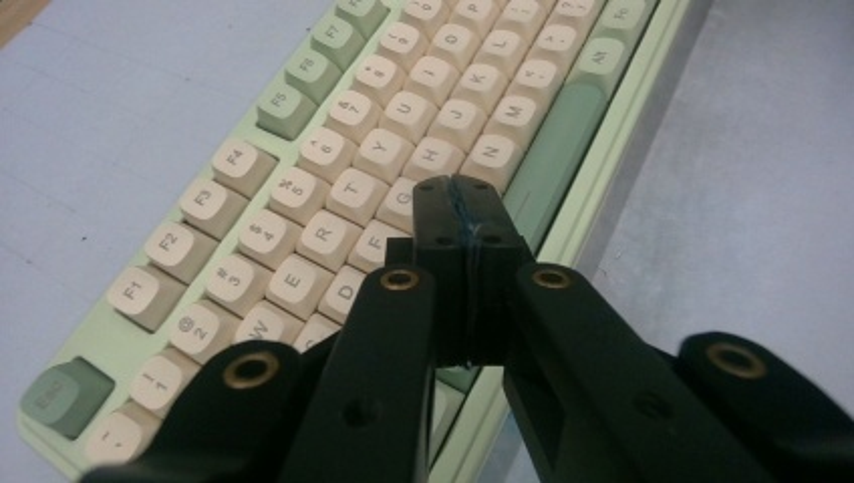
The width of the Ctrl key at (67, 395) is 0.8 inches.
